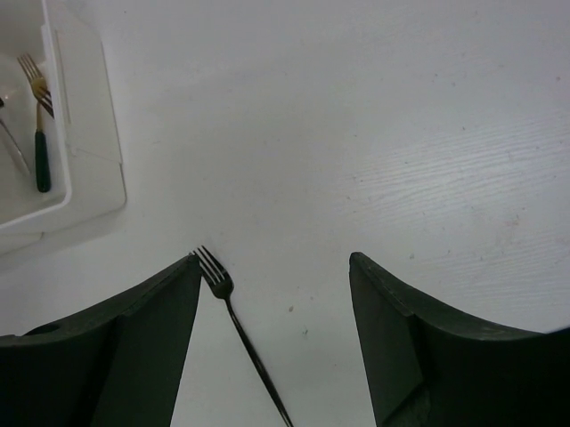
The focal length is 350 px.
Query: Relative to the fingertips, is the dark fork at <218, 279> or the dark green handle at <42, 162> nearer?
Result: dark fork
